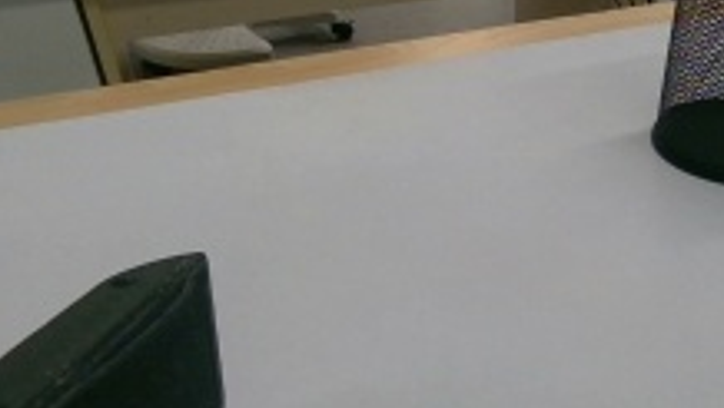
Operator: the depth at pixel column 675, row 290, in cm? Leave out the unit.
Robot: 25.4
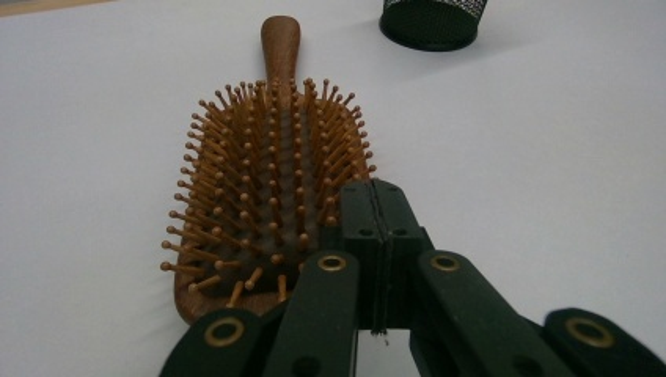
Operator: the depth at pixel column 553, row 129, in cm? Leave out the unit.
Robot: 21.1
